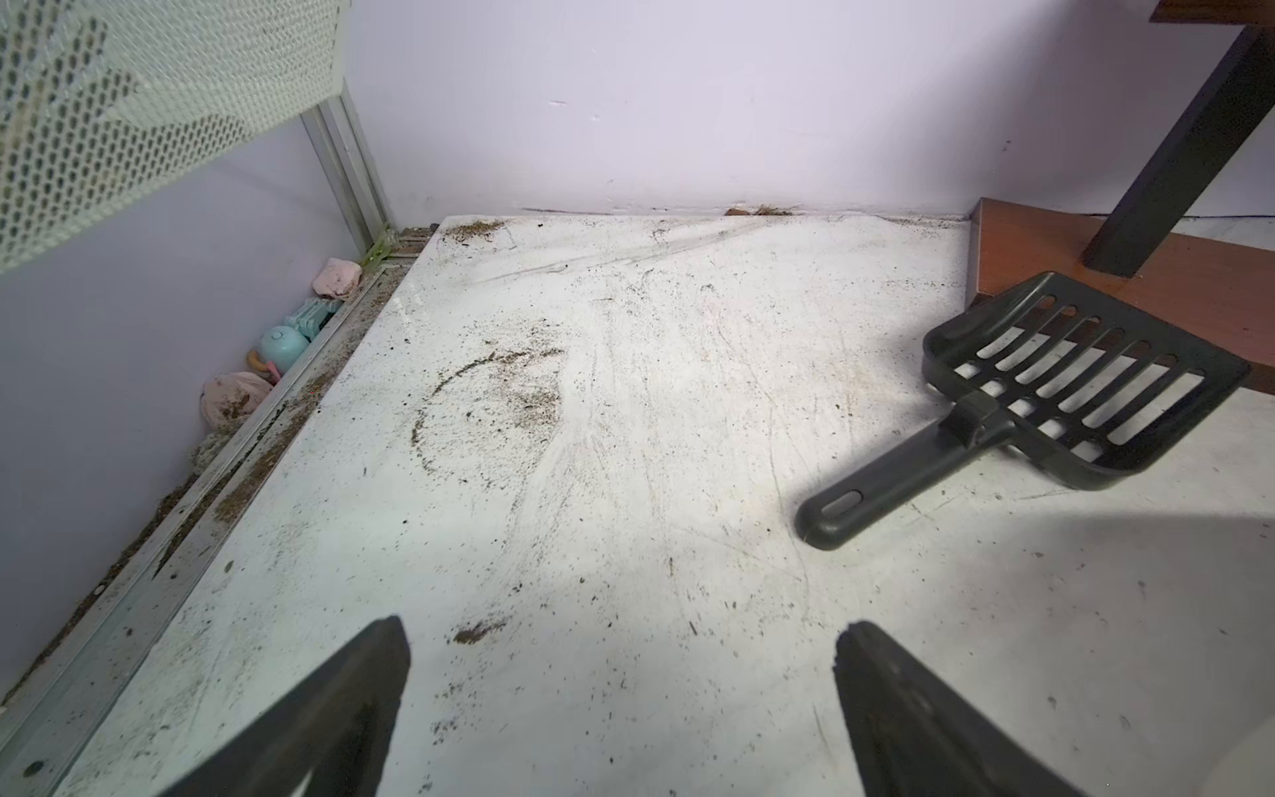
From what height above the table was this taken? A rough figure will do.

about 0.19 meters

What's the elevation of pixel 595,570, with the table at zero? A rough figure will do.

about 0.00 meters

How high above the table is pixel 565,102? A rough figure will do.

about 0.08 meters

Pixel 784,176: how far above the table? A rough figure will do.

about 0.03 meters

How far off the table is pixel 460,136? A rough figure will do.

about 0.06 meters

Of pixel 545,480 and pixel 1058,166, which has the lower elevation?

pixel 545,480

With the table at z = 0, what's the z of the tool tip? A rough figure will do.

about 0.08 meters

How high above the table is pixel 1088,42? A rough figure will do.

about 0.11 meters

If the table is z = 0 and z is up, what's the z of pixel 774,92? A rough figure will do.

about 0.09 meters

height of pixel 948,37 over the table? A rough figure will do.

about 0.12 meters

